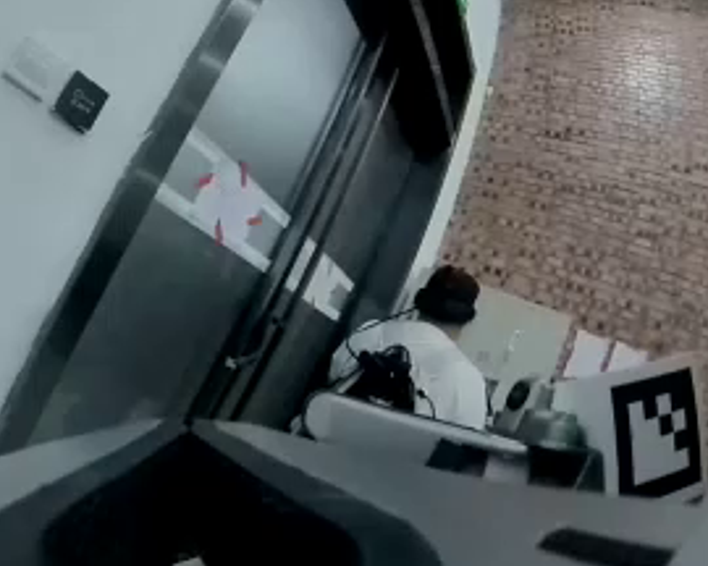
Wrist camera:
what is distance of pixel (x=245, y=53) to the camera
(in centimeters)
~114.1 cm
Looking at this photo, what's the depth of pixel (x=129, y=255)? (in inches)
~38.3 in
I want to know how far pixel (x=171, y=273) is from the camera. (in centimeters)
~115.2 cm
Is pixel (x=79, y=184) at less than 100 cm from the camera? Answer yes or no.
Yes
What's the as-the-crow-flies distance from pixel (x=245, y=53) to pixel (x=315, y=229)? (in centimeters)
~87.7 cm
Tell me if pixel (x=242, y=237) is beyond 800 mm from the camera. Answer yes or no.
Yes
